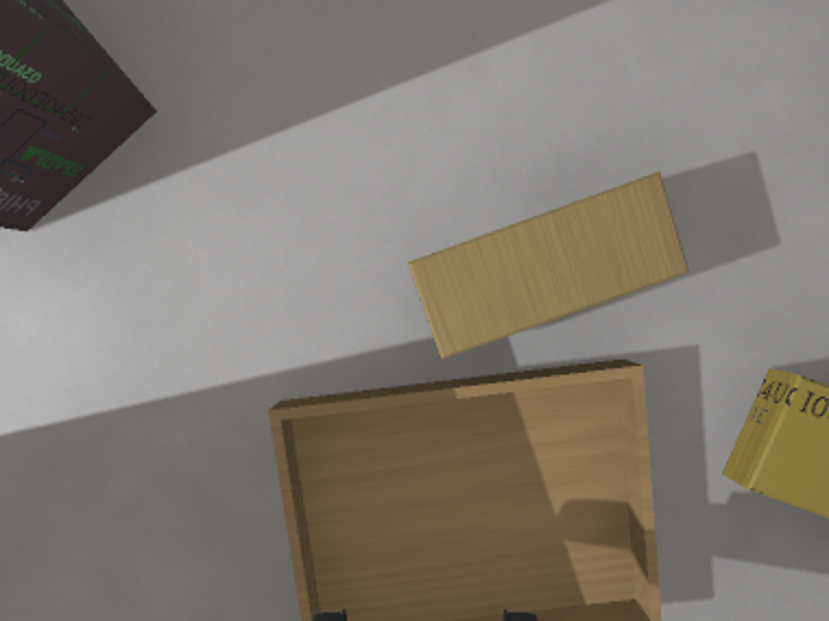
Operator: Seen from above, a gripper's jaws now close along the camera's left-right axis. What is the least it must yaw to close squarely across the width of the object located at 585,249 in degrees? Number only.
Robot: 71
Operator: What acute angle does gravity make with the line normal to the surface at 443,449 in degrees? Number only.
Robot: 0
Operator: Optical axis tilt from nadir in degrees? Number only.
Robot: 2
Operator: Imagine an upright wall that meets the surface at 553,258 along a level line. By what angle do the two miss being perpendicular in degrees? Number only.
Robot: 0
